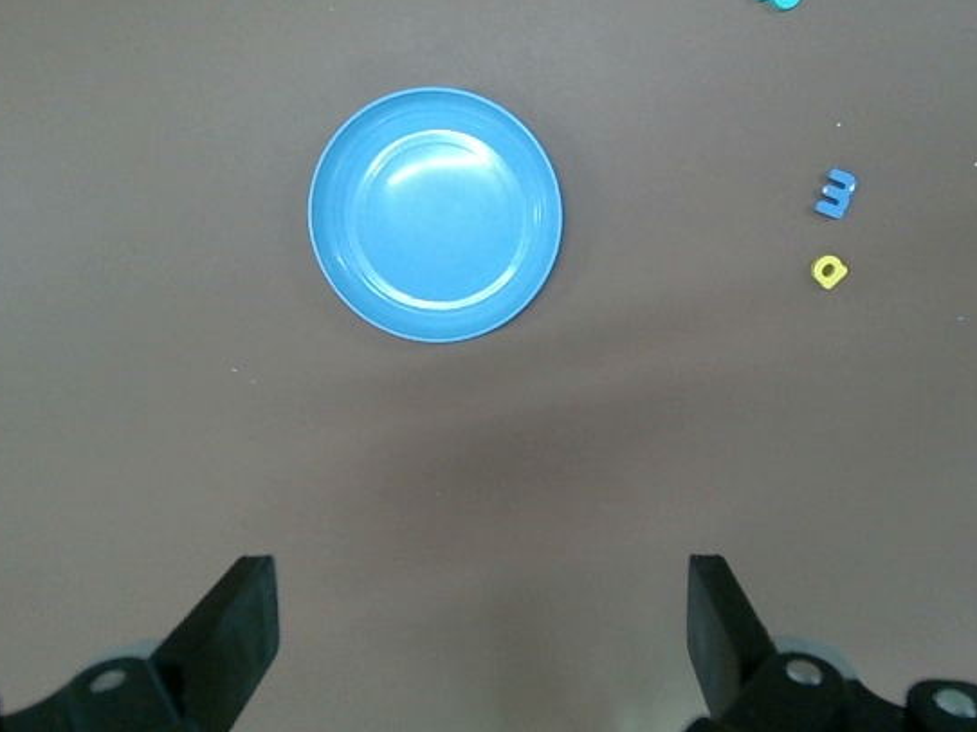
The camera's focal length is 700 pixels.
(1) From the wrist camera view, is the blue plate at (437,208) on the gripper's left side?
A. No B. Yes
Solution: B. Yes
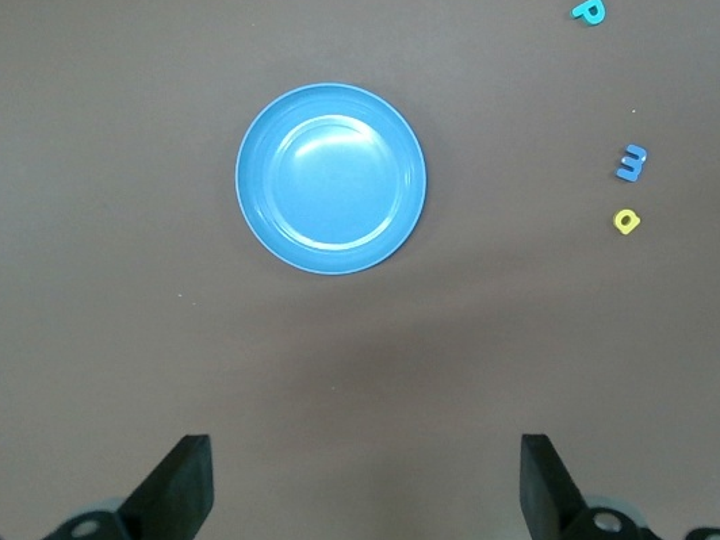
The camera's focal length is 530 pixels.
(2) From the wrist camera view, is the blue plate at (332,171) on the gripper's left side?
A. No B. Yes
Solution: B. Yes
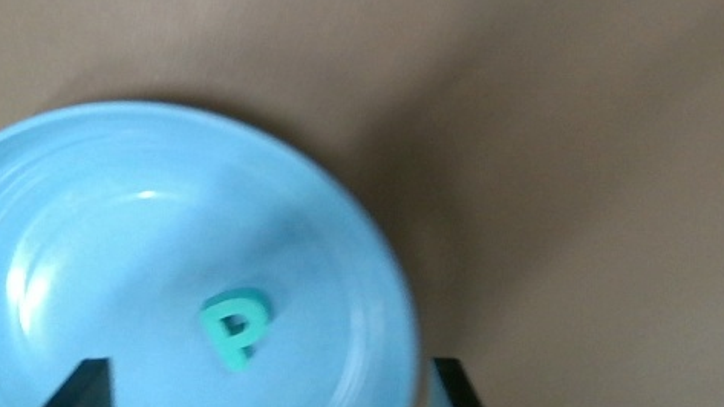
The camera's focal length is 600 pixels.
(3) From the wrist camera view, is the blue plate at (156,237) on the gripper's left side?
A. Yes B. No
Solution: A. Yes
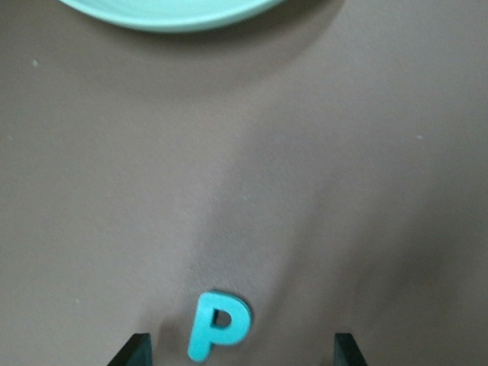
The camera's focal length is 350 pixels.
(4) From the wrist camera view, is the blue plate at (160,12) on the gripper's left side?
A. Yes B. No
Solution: A. Yes
